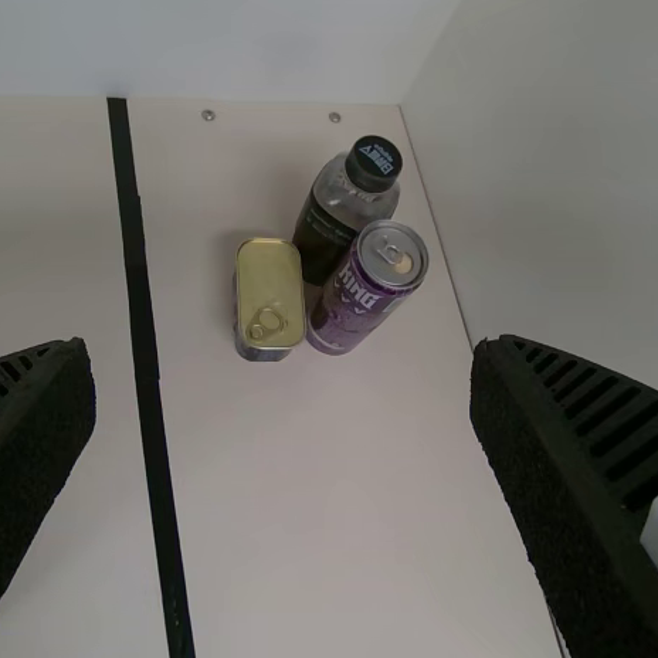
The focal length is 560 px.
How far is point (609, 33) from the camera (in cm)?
37.9
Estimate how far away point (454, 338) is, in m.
0.559
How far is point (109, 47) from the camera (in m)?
0.498
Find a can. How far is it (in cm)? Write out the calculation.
Position in the image: (383, 268)
Edge pixels: (339, 269), (391, 310)
Size in pixels = sqrt((391 - 339)^2 + (310 - 269)^2) = 66 px
Actual size ≈ 4.9 cm
Depth = focal length * actual size / size in pixels = 560 * 4.9 / 66 = 41.6 cm
